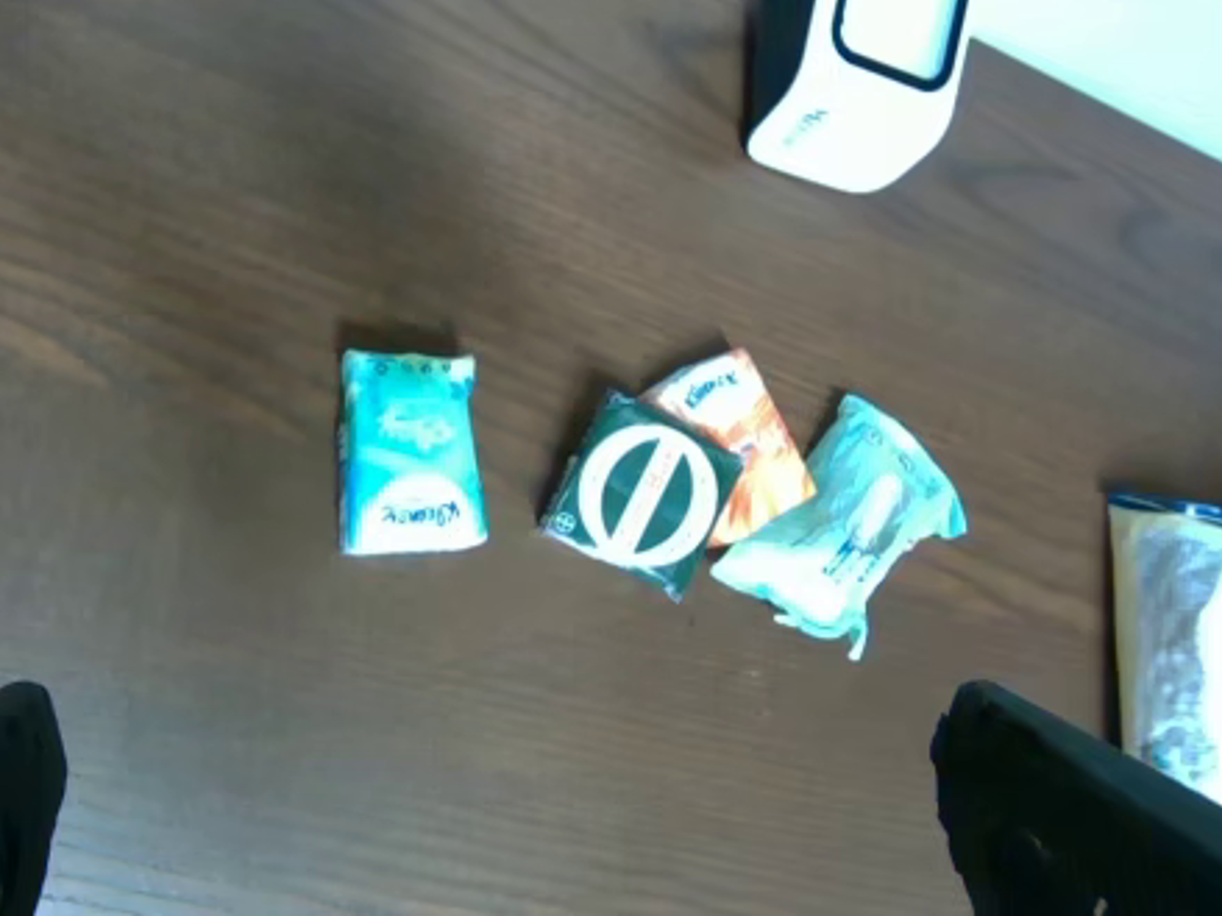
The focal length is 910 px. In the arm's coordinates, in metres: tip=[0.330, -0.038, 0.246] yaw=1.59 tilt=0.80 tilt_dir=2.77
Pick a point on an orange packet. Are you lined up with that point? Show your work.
Orange packet: at (716, 396)
Where the gripper would land if lowered vertically: (227, 683)
Offset right in the picture ≈ 0.190 m
Offset up in the picture ≈ 0.119 m
Picture right, in the arm's axes = (cos(yaw), sin(yaw)) = (cos(1.59), sin(1.59)) = (-0.019, 1.000)
Picture up, in the arm's axes = (-sin(yaw), cos(yaw)) = (-1.000, -0.019)
Move = offset right * picture right + offset up * picture up = 0.190 * (-0.019, 1.000) + 0.119 * (-1.000, -0.019) = (-0.123, 0.188) m
Target = tip + move = (0.330, -0.038) + (-0.123, 0.188) = (0.207, 0.150) m
Distance to move = sqrt((-0.123)^2 + 0.188^2) = 0.225 m
Lined up (within 0.02 m)? 0.225 >= 0.02, so no
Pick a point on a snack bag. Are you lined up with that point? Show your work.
Snack bag: at (413, 488)
Where the gripper would land if lowered vertically: (227, 683)
Offset right in the picture ≈ 0.056 m
Offset up in the picture ≈ 0.069 m
Picture right, in the arm's axes = (cos(yaw), sin(yaw)) = (cos(1.59), sin(1.59)) = (-0.019, 1.000)
Picture up, in the arm's axes = (-sin(yaw), cos(yaw)) = (-1.000, -0.019)
Move = offset right * picture right + offset up * picture up = 0.056 * (-0.019, 1.000) + 0.069 * (-1.000, -0.019) = (-0.070, 0.055) m
Target = tip + move = (0.330, -0.038) + (-0.070, 0.055) = (0.260, 0.017) m
Distance to move = sqrt((-0.070)^2 + 0.055^2) = 0.089 m
Lined up (within 0.02 m)? 0.089 >= 0.02, so no
